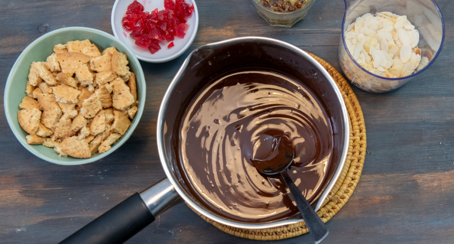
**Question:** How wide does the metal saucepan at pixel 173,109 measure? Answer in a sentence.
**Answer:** The width across the metal saucepan at pixel 173,109 works out to 163mm.

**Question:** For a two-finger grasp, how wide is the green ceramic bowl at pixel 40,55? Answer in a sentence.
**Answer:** To fit around the green ceramic bowl at pixel 40,55, the fingers should spread 135mm.

